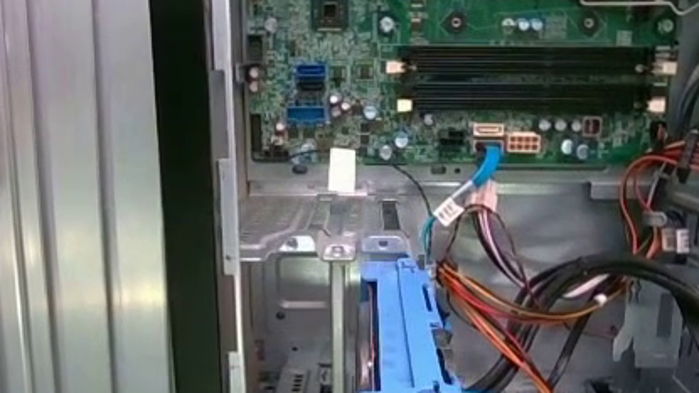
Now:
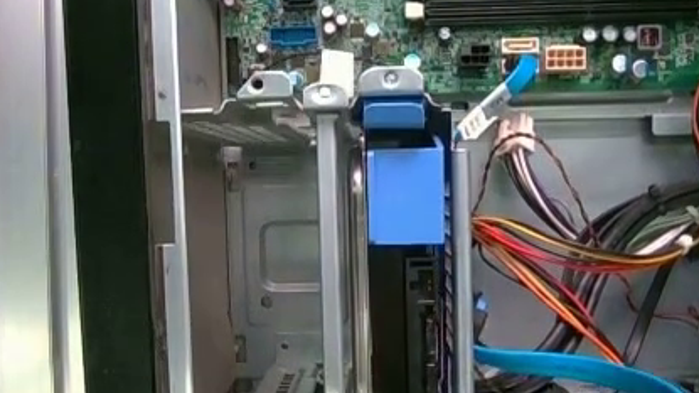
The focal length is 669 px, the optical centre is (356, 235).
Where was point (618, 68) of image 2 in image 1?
[566, 150]
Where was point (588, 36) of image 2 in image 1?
[543, 126]
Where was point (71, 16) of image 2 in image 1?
[168, 210]
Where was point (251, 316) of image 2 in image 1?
[269, 326]
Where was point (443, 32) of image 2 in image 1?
[427, 119]
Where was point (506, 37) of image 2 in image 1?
[477, 122]
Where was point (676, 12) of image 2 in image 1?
[615, 106]
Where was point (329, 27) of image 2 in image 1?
[335, 112]
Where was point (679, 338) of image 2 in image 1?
[600, 352]
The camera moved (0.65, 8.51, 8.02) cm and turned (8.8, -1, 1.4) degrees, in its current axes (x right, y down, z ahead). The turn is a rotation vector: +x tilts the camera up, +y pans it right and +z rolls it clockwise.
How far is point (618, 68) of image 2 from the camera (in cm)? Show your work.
Same point in image 1: (566, 150)
Lens distortion: small
With the camera's turn undone = (566, 150) rotated by (-8.8, 1, -1.4) degrees = (576, 248)
Shift in y = 248 - 68 = 180 px
Pixels from centre = 248 - 235 = 13 px
Depth = (focal length * move down - pixels from centre * move ahead) / shift = (669 * 8.51 - 13 * 8.02) / 180 = (5693.19 - 104.26) / 180 = 5588.93 / 180 = 31.0 cm
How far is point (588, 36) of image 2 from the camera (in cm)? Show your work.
Same point in image 1: (543, 126)
Lens distortion: small
With the camera's turn undone = (543, 126) rotated by (-8.8, 1, -1.4) degrees = (552, 225)
Shift in y = 225 - 36 = 189 px
Pixels from centre = 225 - 235 = -10 px
Depth = (focal length * move down - pixels from centre * move ahead) / shift = (669 * 8.51 - (-10) * 8.02) / 189 = (5693.19 - (-80.2)) / 189 = 5773.39 / 189 = 30.5 cm
